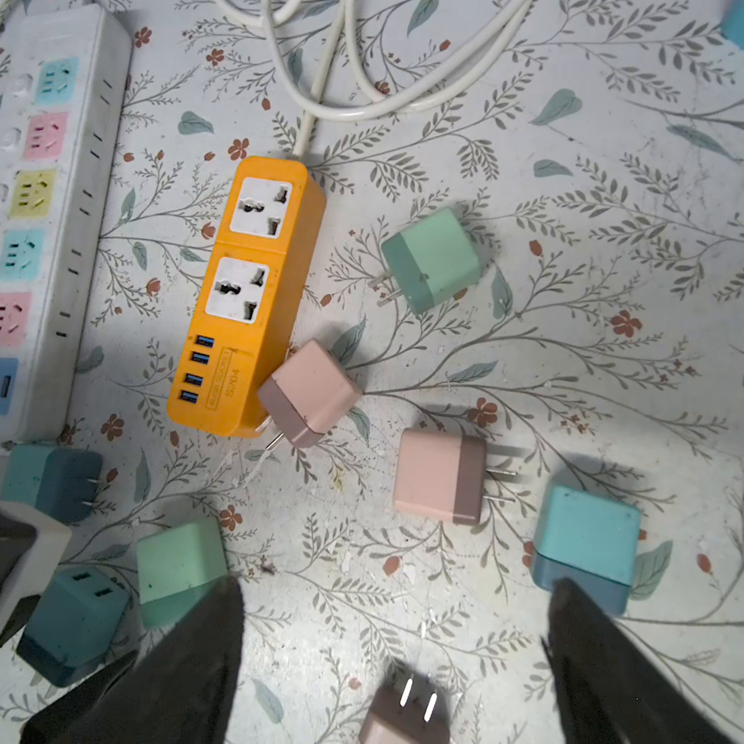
Query: Looking at the image, is the pink plug @ column 439, row 474 situated on the gripper's left or right?
Result: right
Query: How much reach is still needed along the approach axis to get level with the teal plug @ column 586, row 540 in cm?
Result: 7.8
Query: Looking down from my wrist, is the teal plug @ column 586, row 540 off to my left? Return a boolean.
Result: False
Query: For the mint plug @ column 432, row 256, what's the left/right correction for the gripper in cm?
Result: right 1.6
